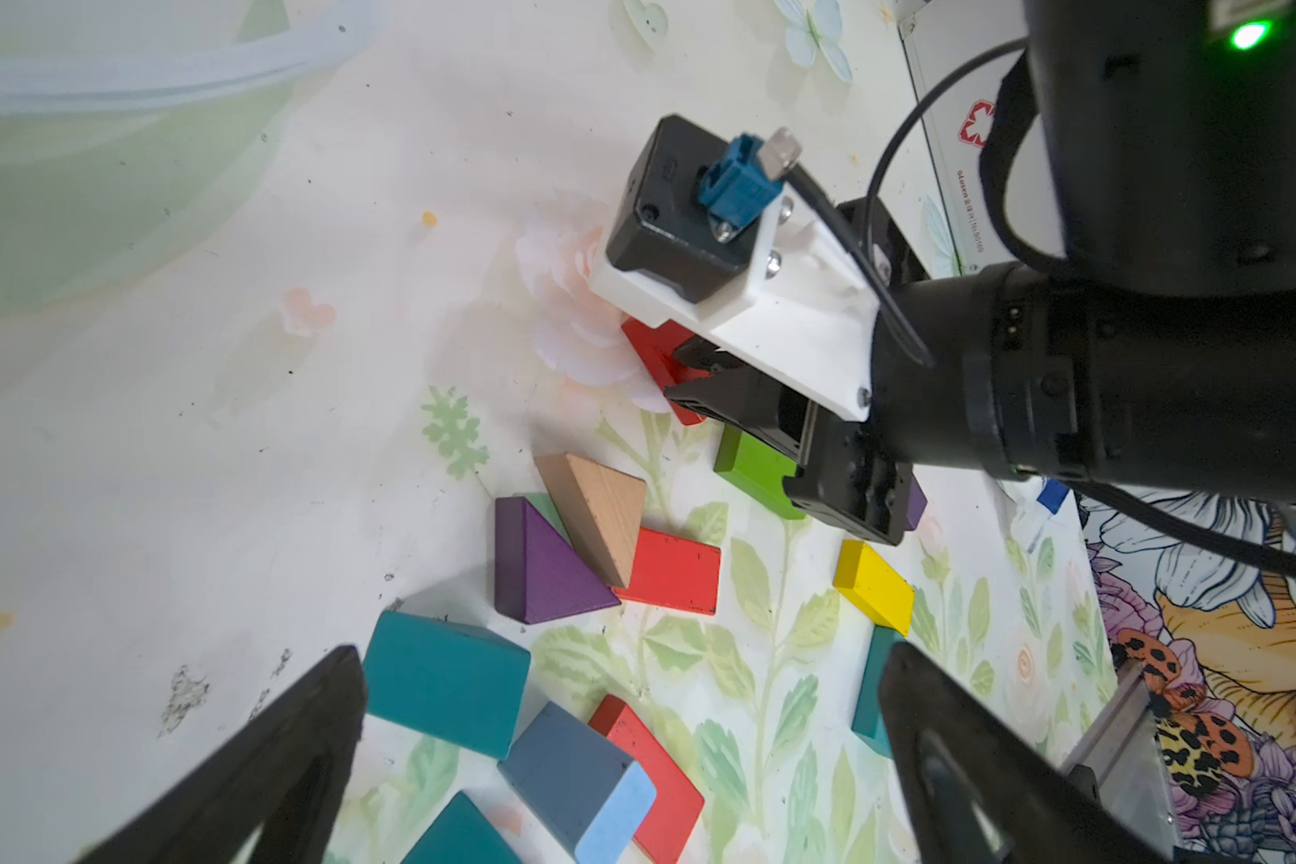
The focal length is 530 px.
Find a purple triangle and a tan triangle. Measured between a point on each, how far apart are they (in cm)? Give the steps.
Purple triangle: at (549, 585), depth ≈ 19.2 cm
Tan triangle: at (595, 494), depth ≈ 21.0 cm
Gap across the image ≈ 3.2 cm
Depth gap = 21.0 - 19.2 = 1.8 cm
Straight-line distance = √(gap across the image² + depth gap²) = √(3.2² + 1.8²) = 3.7 cm
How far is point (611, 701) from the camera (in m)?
0.223
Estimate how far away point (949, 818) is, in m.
0.081
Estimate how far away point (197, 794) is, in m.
0.064
